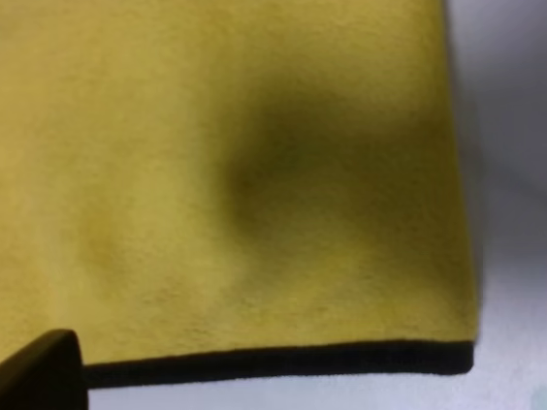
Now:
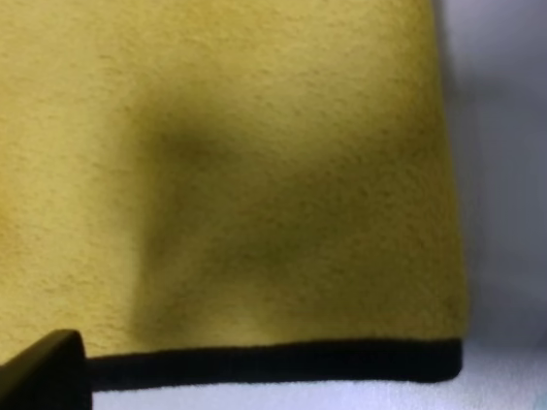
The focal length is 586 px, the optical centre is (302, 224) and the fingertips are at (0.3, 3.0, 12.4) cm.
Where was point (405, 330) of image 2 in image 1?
[429, 334]
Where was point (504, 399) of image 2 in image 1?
[508, 392]
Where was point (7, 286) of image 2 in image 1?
[112, 299]
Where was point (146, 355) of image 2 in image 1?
[224, 353]
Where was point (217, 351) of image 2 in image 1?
[281, 349]
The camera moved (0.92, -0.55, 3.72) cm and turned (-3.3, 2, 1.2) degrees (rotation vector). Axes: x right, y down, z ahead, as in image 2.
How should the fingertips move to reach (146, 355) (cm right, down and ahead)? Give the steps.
In image 1: (224, 353)
Lens distortion: small
Without the rotation = (224, 353) rotated by (3.3, -2, -1.2) degrees = (206, 320)
Parallax in x = 206 − 146 = 60 px
Pixels from centre = 206 − 302 = -96 px
Depth = (focal length × move right − pixels from centre × move ahead) ÷ parallax = (586 × 0.92 − (-96) × 3.72) ÷ 60 = (539.12 − (-357.12)) ÷ 60 = 896.24 ÷ 60 = 14.9 cm
Right of the camera = (x − centre x) × depth ÷ focal length = (146 − 302) × 14.9 ÷ 586 = -4.0 cm
Down from the camera = (y − centre y) × depth ÷ focal length = (355 − 224) × 14.9 ÷ 586 = 3.3 cm
Offset = (right, down, depth) − fingertips = (-4.0, 3.3, 14.9) − (0.3, 3.0, 12.4) = (-4.3, 0.3, 2.5) cm
Between the fingers? no
